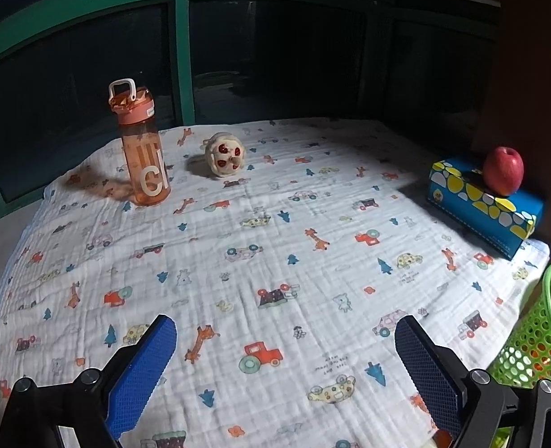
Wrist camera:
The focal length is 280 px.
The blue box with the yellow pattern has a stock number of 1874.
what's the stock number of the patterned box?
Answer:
Its stock number is 1874.
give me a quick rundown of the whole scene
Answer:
A surface covered in a white cloth printed with vehicles, animals and trees sits in front of dark window panels. An orange bottle and a small pale round object with dark red spots are toward the back, and a red apple-like item rests on a blue and yellow box at the right. A green perforated basket is partly visible at the right edge, and two blue-padded gripper fingers reach in from the bottom.
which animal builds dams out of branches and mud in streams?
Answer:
Beavers build dams like that.
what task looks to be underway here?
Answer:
Unclear, maybe tabletop pick and place
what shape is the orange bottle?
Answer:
It's a tall, roughly cylindrical bottle with a loop handle on top.
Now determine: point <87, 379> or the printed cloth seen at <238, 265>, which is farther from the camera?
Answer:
The printed cloth seen at <238, 265>.
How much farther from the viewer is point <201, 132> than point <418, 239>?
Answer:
Around 25.7 cm.
